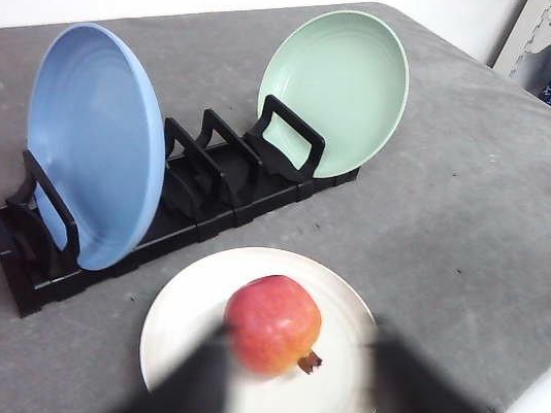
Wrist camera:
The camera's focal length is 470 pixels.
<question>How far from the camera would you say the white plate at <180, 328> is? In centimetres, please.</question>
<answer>40.0 centimetres</answer>
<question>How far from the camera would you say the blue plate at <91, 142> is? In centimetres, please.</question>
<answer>43.7 centimetres</answer>
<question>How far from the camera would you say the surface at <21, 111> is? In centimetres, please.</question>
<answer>58.6 centimetres</answer>
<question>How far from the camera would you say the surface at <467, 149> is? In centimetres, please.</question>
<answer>72.0 centimetres</answer>
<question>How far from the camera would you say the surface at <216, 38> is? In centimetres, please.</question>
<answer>82.7 centimetres</answer>
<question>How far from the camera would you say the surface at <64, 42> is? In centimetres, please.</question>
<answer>41.8 centimetres</answer>
